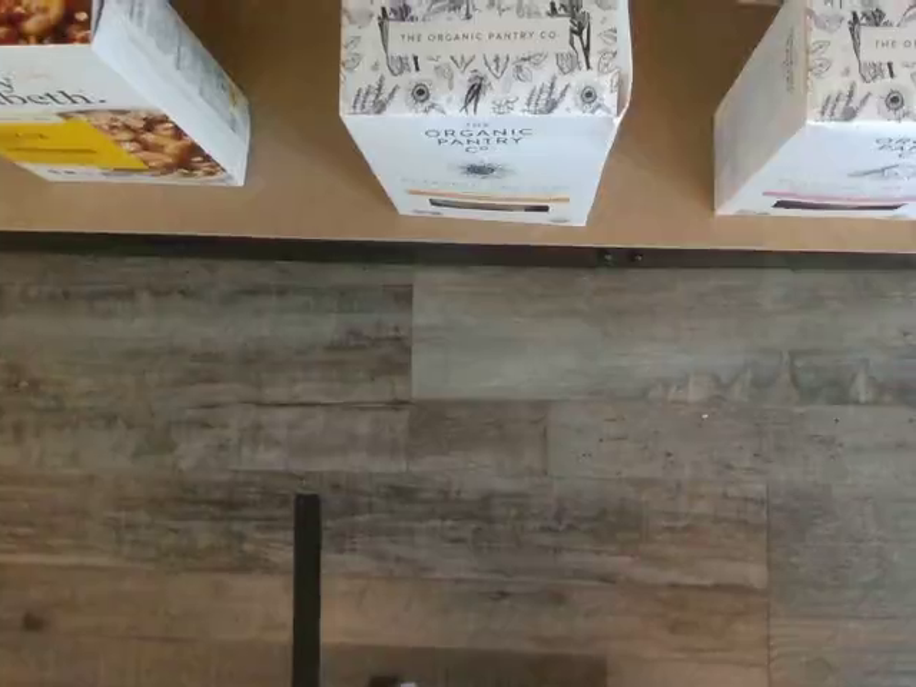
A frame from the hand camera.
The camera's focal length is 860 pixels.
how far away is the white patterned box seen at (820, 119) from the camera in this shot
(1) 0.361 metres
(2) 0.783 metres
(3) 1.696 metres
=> (1)
